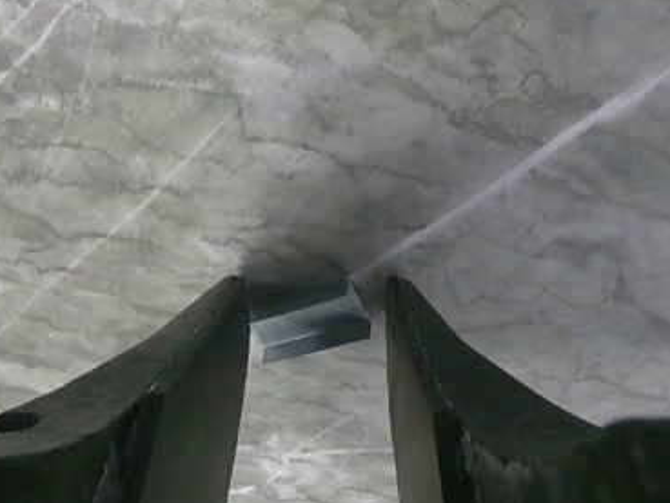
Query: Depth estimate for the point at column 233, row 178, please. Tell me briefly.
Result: Estimated at 5.4 in.
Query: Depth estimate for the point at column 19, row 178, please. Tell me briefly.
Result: Estimated at 5.6 in.
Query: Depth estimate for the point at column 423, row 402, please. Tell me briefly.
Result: Estimated at 3.4 in.
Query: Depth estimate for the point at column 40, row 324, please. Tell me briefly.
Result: Estimated at 6.5 in.
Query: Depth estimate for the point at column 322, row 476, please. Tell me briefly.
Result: Estimated at 7.6 in.
